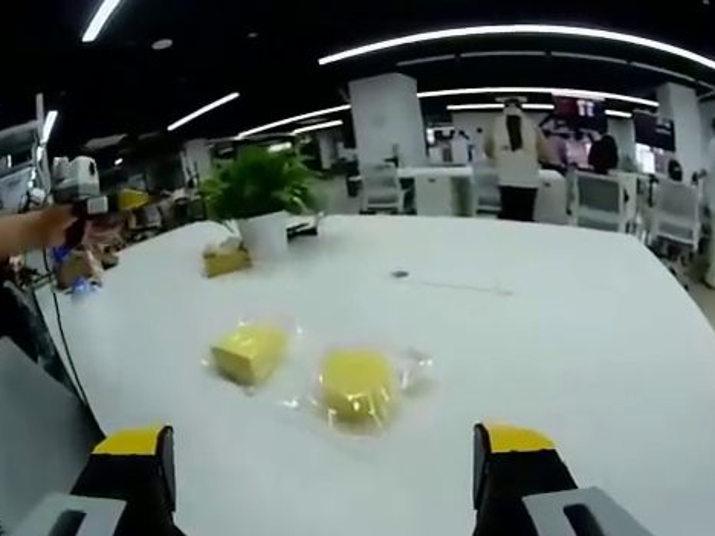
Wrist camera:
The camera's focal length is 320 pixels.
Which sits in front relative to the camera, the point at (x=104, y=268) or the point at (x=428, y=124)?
the point at (x=104, y=268)
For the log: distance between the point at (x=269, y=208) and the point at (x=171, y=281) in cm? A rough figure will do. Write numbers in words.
thirty-six centimetres
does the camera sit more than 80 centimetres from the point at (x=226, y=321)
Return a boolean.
false
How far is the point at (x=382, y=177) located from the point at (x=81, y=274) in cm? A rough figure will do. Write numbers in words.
three hundred four centimetres
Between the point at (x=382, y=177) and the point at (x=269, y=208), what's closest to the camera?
the point at (x=269, y=208)
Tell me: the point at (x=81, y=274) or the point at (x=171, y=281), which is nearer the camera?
the point at (x=171, y=281)
